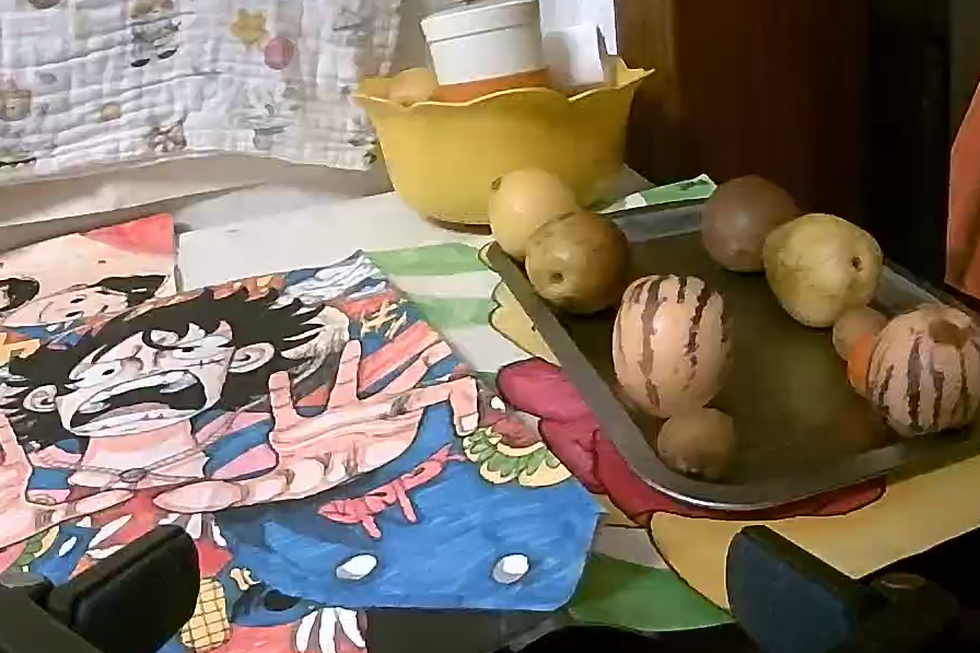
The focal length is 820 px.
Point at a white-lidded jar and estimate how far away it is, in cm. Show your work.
Pixel: (486, 44)
Edge pixels: (430, 51), (541, 33)
Apparent size = √((541 − 430)² + (51 − 33)²) = 112 px
Physical size ≈ 7.6 cm
Depth = focal length × physical size / apparent size = 820 × 7.6 / 112 = 55.6 cm
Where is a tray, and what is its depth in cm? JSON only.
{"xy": [808, 439], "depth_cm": 29.1}
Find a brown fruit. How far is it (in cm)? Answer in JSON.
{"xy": [741, 211], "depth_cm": 42.9}
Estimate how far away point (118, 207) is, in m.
0.61
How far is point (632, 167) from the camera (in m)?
0.65
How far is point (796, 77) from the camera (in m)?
0.61
